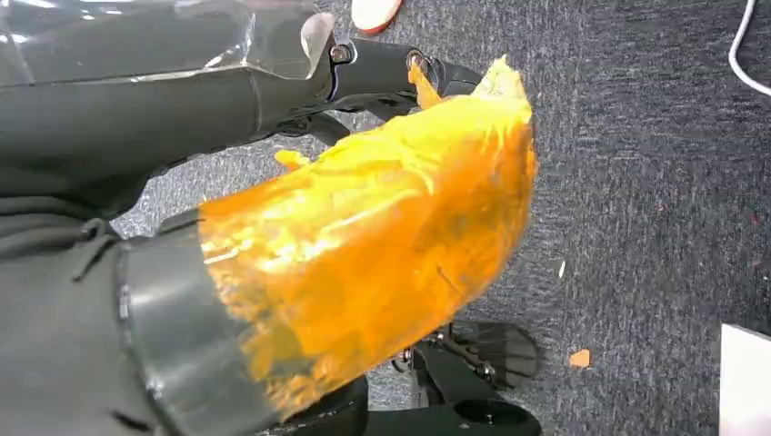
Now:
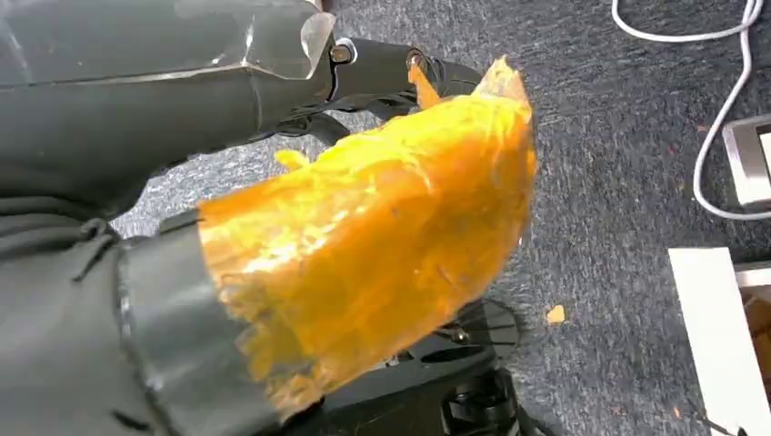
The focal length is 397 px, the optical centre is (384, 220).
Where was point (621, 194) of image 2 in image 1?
[684, 253]
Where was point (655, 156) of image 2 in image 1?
[735, 222]
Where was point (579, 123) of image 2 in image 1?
[657, 167]
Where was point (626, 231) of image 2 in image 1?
[680, 293]
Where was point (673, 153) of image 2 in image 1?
[755, 224]
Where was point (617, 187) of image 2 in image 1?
[682, 245]
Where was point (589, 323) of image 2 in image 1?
[613, 376]
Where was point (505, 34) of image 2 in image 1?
[599, 52]
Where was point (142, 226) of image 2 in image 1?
hidden
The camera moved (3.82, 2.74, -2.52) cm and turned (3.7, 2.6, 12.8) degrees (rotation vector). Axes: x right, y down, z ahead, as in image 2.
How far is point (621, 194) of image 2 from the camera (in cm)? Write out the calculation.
In image 1: (684, 253)
Lens distortion: small
Corrected for the turn = (684, 253) rotated by (-3.7, -2.6, -12.8) degrees = (660, 214)
Parallax in x = 660 − 621 = 39 px
Pixels from centre = 660 − 384 = 276 px
Depth = (focal length × move right − pixels from centre × move ahead) / parallax = (397 × 3.82 − 276 × (-2.52)) / 39 = (1516.54 − (-695.52)) / 39 = 2212.06 / 39 = 56.7 cm
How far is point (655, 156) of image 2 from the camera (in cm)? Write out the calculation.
In image 1: (735, 222)
Lens distortion: small
Corrected for the turn = (735, 222) rotated by (-3.7, -2.6, -12.8) degrees = (698, 174)
Parallax in x = 698 − 655 = 43 px
Pixels from centre = 698 − 384 = 314 px
Depth = (focal length × move right − pixels from centre × move ahead) / parallax = (397 × 3.82 − 314 × (-2.52)) / 43 = (1516.54 − (-791.28)) / 43 = 2307.82 / 43 = 53.7 cm
